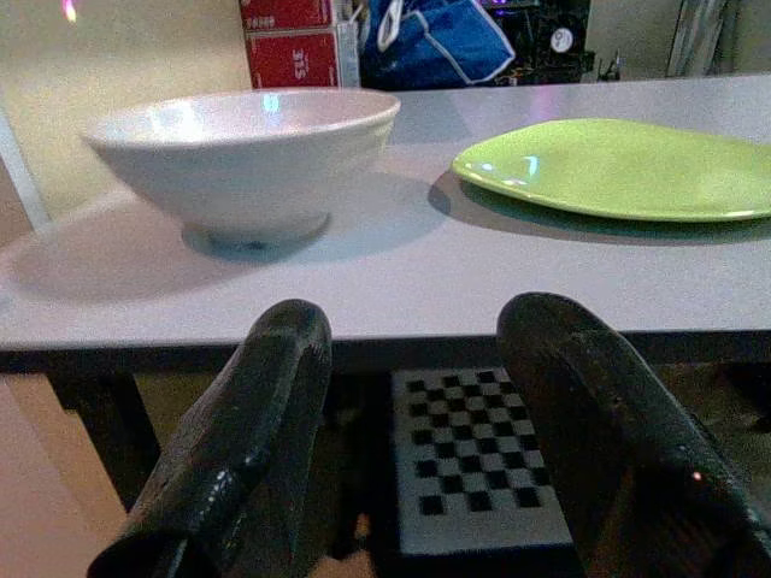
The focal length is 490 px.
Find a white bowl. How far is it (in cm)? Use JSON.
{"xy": [249, 165], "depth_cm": 20.1}
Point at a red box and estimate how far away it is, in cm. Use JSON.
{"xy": [298, 59], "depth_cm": 85.1}
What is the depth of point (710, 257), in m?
0.227
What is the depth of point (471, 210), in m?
0.302
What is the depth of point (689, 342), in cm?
18.1
